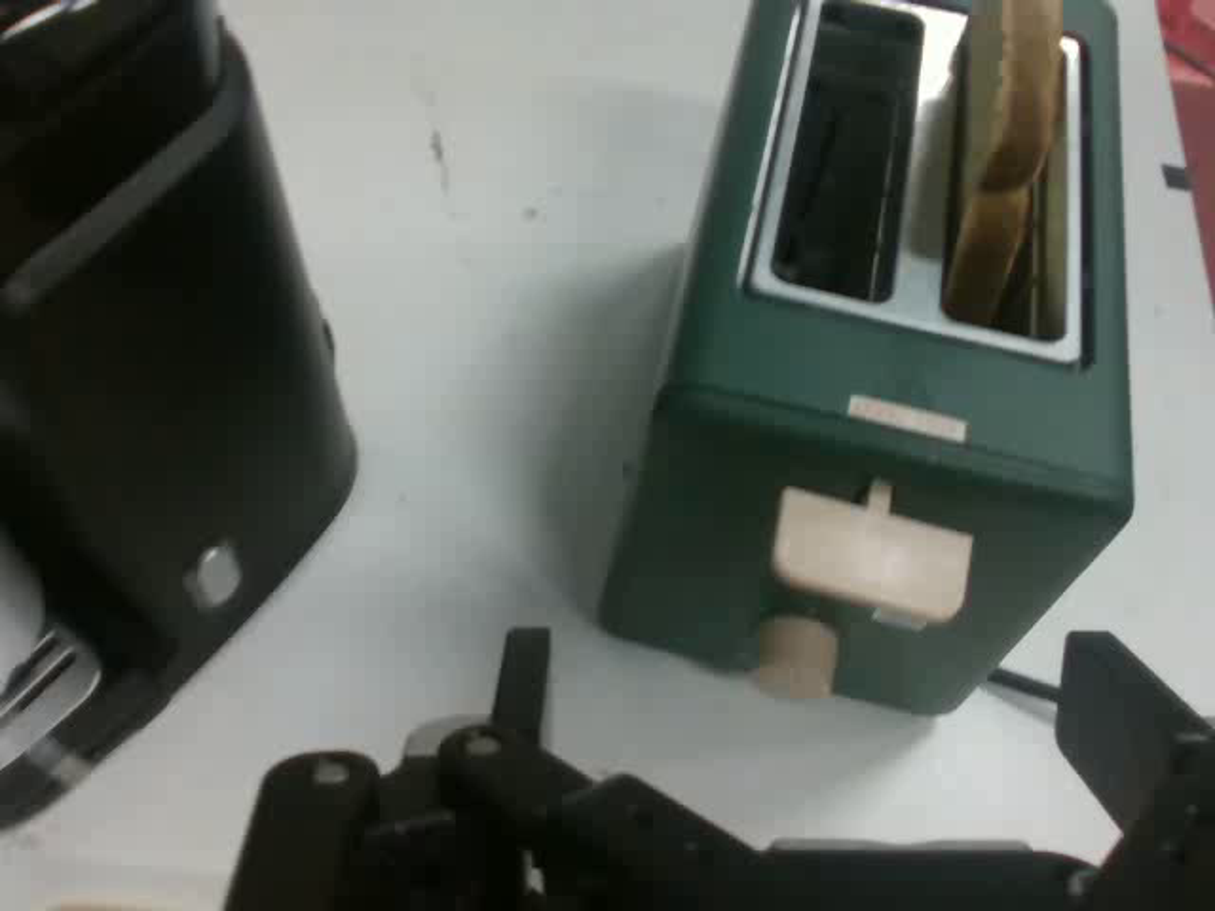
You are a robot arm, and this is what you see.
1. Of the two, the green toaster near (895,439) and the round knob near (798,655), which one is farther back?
The round knob
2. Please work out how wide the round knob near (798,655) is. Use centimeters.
2.5cm
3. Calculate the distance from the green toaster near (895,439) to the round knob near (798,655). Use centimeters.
10.0cm
